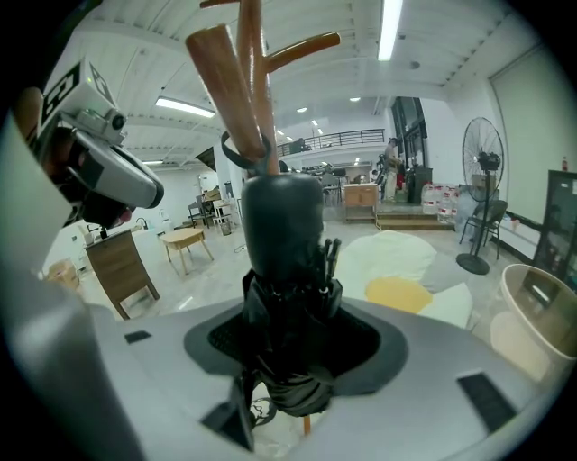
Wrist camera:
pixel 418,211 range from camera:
2.1 metres
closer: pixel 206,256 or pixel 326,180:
pixel 206,256
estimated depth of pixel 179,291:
1.1 metres
